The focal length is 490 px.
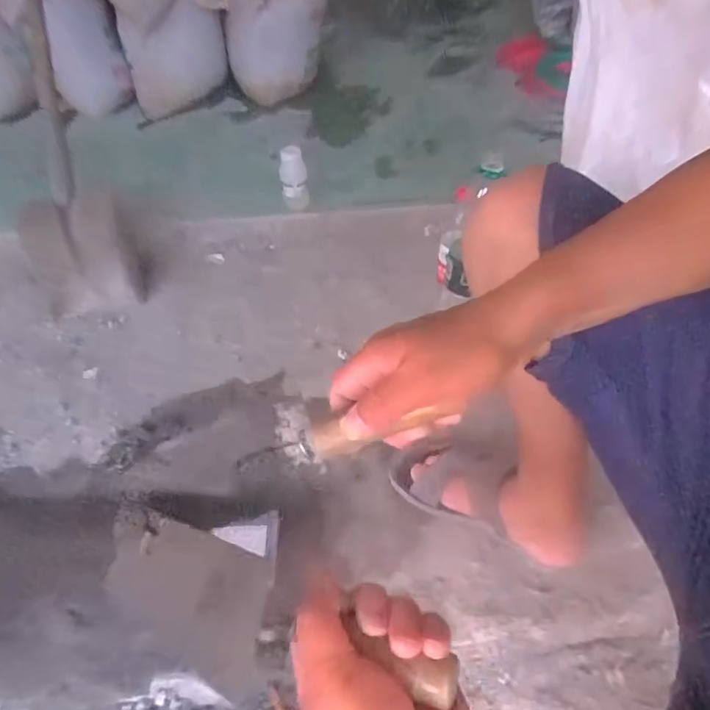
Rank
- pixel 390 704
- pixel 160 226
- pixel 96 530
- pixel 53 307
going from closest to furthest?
pixel 390 704 → pixel 96 530 → pixel 53 307 → pixel 160 226

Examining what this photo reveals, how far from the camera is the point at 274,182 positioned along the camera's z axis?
1562 millimetres

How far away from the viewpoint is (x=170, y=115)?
1425mm

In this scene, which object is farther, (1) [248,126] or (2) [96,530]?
(1) [248,126]

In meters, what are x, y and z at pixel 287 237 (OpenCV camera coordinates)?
(-0.153, -0.265, 1.109)

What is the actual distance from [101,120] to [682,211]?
1567 millimetres

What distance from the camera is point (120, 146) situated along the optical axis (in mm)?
1482

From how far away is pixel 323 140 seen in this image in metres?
1.42

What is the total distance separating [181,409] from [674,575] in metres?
0.69

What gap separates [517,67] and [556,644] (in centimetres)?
153.1

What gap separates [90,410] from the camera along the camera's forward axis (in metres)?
0.81

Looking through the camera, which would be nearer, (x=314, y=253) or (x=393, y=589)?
(x=393, y=589)

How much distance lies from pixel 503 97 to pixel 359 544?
1.31m

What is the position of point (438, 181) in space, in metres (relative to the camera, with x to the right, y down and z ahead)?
(0.242, -0.504, 1.431)

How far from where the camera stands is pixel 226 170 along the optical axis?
60.34 inches

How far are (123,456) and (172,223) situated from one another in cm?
54.5

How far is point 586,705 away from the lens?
0.56 metres

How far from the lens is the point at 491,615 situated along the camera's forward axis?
611 millimetres

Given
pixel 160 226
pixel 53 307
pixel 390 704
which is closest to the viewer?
pixel 390 704

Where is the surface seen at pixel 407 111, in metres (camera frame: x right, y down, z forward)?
(0.145, -0.673, 1.363)

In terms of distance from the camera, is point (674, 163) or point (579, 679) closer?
point (579, 679)

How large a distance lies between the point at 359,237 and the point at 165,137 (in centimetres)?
76.5

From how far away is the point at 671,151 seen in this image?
26.87 inches
